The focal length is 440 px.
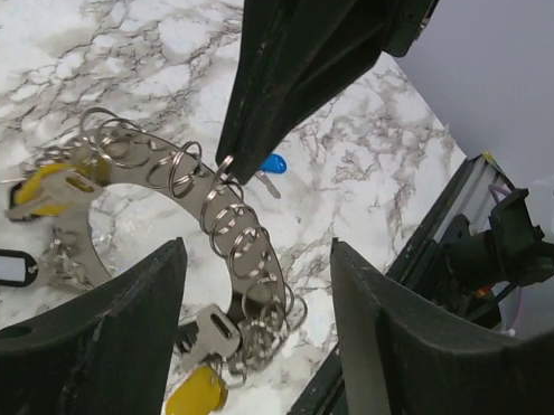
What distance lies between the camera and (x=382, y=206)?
531 millimetres

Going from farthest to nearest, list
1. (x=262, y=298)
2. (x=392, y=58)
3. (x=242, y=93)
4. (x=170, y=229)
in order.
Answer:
1. (x=392, y=58)
2. (x=170, y=229)
3. (x=262, y=298)
4. (x=242, y=93)

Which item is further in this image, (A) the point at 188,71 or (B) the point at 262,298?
(A) the point at 188,71

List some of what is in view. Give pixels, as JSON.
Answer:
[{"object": "large silvery keyring", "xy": [242, 242]}]

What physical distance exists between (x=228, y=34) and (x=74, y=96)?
21.3 cm

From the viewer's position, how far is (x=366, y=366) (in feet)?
0.317

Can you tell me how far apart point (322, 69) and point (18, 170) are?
244 mm

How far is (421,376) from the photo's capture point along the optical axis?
6.0 cm

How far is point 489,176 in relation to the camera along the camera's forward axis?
0.749m

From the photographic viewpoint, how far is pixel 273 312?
17.7 centimetres

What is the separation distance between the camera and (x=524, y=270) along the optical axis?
0.454m

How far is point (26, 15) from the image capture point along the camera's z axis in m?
0.351

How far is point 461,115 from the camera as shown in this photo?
0.759m

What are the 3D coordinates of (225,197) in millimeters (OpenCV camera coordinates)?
(-19, -4, 166)

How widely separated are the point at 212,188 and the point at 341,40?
71 mm

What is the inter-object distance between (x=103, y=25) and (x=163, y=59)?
0.061 meters

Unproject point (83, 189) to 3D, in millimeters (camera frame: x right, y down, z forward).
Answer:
(-82, -8, 184)

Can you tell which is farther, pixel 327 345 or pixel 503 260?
pixel 503 260
